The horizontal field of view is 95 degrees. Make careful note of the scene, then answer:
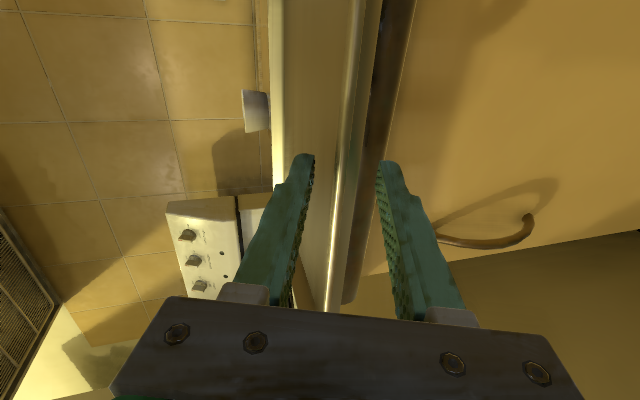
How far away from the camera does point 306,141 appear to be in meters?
0.272

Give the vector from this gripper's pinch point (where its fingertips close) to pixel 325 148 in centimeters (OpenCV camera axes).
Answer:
(-1.0, -2.1, 4.8)

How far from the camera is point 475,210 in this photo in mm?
283

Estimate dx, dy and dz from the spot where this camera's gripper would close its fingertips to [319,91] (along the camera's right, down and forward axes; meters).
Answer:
(-0.015, -0.063, 0.050)

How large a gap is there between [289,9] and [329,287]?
0.880 ft

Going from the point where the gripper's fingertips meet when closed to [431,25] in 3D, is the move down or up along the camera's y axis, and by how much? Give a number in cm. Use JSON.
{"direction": "up", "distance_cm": 8.9}

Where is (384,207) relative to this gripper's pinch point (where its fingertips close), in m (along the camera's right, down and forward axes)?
(0.014, 0.020, -0.035)

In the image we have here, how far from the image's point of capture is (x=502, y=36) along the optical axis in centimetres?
19.3

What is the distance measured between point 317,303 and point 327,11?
0.246 metres

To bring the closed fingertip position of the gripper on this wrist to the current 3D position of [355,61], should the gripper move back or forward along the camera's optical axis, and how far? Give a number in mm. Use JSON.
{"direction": "back", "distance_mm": 50}

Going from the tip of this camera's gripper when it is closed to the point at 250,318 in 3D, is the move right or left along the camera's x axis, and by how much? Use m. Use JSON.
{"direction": "left", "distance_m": 0.029}

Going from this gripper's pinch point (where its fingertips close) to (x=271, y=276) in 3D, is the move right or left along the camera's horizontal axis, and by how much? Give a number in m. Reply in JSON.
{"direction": "left", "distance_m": 0.028}

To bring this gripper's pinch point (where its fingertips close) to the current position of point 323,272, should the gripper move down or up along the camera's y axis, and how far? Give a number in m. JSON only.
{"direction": "down", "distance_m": 0.080}

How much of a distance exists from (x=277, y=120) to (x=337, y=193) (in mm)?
264

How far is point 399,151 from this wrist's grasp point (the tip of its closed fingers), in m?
0.074

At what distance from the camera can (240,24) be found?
0.633m

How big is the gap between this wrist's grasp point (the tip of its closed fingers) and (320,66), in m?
0.090

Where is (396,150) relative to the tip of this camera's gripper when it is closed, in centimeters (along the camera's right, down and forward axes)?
(4.3, -2.1, 5.4)

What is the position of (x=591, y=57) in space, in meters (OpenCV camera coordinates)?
(0.204, -0.107, 0.221)

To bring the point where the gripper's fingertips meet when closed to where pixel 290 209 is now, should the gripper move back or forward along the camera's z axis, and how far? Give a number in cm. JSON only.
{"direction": "back", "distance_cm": 5.4}
